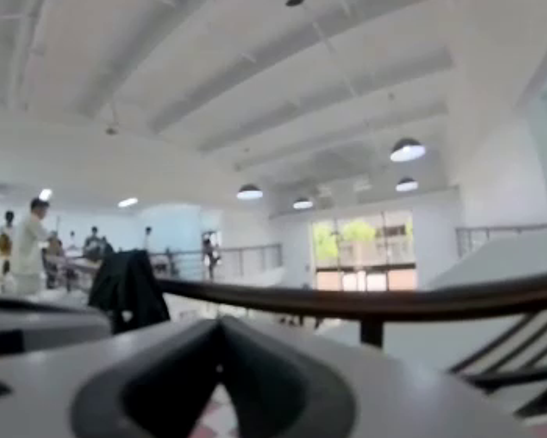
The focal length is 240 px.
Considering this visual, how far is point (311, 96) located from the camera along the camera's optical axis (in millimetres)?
4081

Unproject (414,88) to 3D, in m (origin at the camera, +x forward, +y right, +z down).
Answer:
(3.685, 2.596, -2.212)

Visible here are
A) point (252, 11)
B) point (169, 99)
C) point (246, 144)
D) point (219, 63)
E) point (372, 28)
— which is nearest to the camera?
point (252, 11)

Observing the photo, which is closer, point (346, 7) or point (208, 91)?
point (346, 7)

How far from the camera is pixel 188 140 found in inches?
195.35

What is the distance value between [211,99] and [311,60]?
1.720m

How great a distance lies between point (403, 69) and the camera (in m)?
3.424

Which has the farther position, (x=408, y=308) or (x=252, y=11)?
(x=252, y=11)

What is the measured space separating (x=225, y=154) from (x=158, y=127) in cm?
182.6

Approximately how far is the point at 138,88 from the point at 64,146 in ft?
5.843

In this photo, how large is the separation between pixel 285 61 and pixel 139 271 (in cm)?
355.0

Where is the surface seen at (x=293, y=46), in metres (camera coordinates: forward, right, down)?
(2.857, 0.372, -2.377)

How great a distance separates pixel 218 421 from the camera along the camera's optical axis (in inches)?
17.35

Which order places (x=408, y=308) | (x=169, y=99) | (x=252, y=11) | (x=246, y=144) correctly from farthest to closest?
1. (x=246, y=144)
2. (x=169, y=99)
3. (x=252, y=11)
4. (x=408, y=308)

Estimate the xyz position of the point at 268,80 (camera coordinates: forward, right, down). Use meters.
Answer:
(3.503, -0.013, -2.242)

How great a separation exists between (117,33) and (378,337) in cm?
349.8

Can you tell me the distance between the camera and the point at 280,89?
3.806 metres

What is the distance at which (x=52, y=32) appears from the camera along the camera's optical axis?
1.394m

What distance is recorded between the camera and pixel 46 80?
6.497 feet

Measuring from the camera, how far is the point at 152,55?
225.8 centimetres

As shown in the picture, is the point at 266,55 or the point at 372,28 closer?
the point at 372,28

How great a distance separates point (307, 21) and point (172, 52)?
1.835m

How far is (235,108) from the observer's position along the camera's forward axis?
4.172 m
